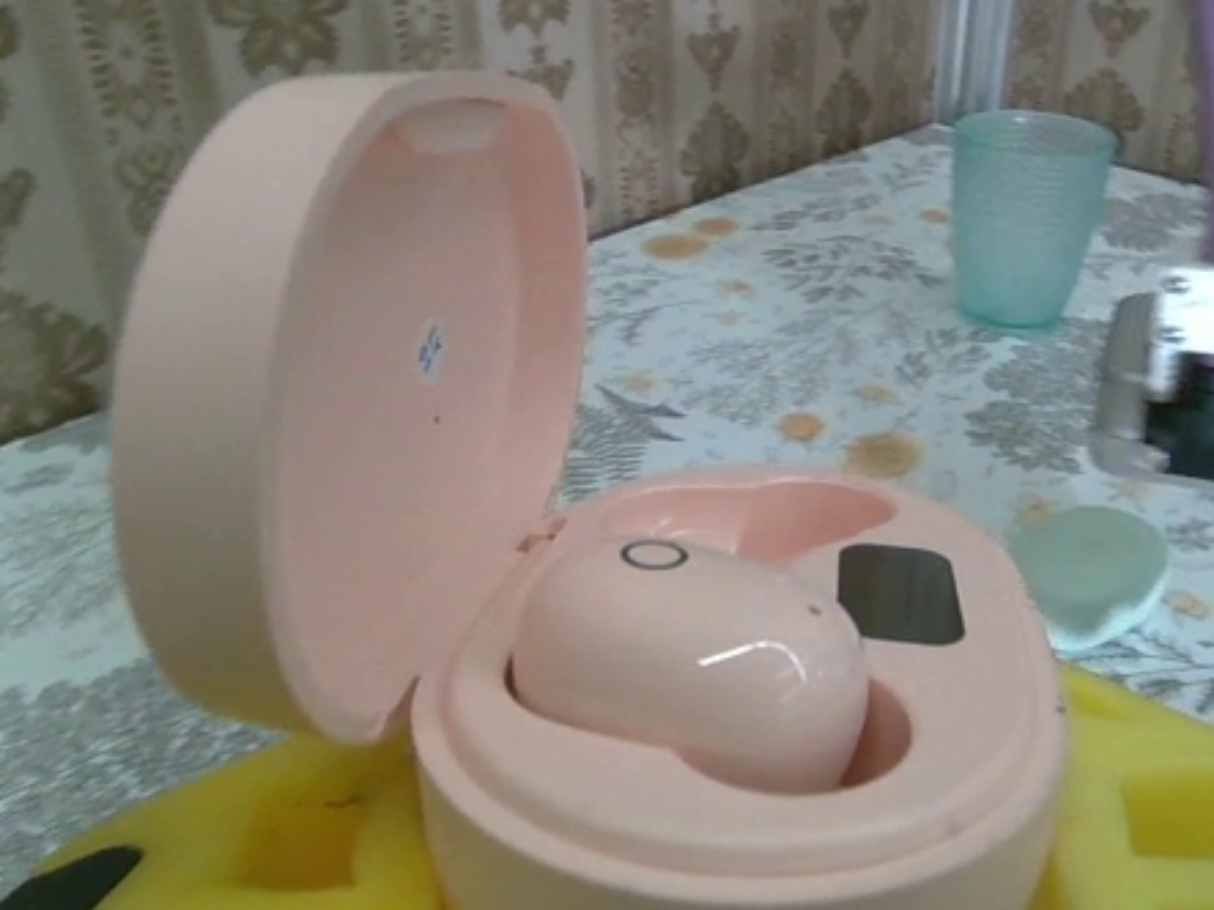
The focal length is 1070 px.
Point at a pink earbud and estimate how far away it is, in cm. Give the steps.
Pixel: (656, 642)
Opposite edges: (526, 599), (864, 712)
Span in pixels = sqrt((864 - 526)^2 + (712 - 599)^2) = 356 px
Real span ≈ 2.1 cm
Distance from the camera = focal length * real span / span in pixels = 1070 * 2.1 / 356 = 6.3 cm
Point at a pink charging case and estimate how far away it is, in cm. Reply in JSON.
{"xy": [352, 354], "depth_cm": 7.1}
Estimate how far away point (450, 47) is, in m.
0.556
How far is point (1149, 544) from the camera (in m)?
0.355
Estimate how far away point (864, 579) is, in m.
0.076
